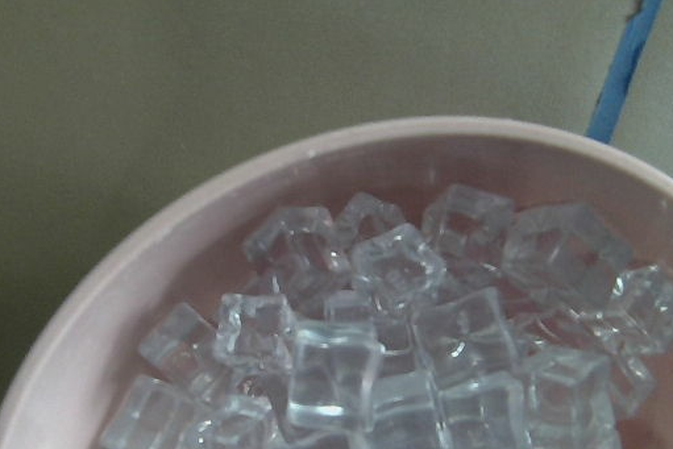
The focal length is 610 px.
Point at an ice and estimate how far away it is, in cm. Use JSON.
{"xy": [398, 270], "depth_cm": 16.5}
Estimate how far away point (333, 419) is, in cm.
16.5
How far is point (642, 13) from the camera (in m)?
0.222
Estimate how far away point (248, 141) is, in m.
0.212
